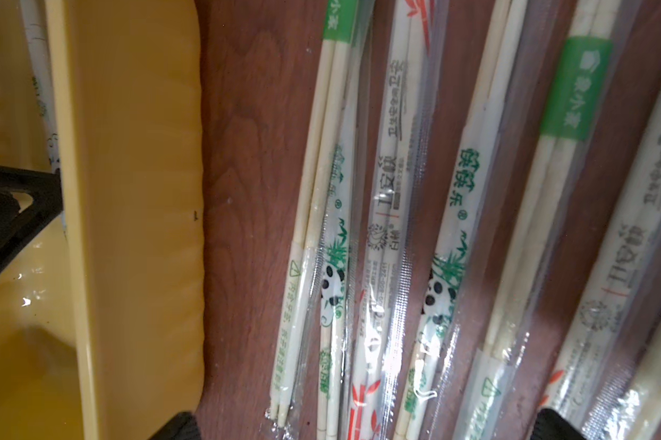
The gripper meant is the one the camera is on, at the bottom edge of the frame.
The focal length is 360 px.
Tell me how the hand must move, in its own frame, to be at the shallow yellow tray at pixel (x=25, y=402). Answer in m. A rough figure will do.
The gripper should go 0.19 meters to the left, 0.08 meters down and 0.07 meters forward.

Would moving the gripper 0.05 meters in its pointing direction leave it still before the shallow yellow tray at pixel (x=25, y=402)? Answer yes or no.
Yes

